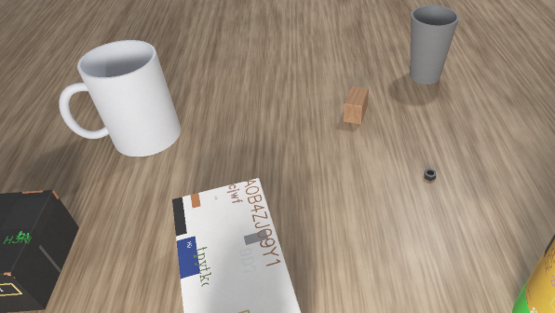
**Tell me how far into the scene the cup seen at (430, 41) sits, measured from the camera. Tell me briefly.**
568mm.

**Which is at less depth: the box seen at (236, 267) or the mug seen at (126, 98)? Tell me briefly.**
The box, by the look of it.

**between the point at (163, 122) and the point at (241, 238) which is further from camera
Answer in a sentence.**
That's the point at (163, 122).

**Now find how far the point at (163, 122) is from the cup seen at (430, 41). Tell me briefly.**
About 367mm, straight-line.

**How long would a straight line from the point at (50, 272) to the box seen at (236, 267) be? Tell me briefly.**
Best guess: 194mm.

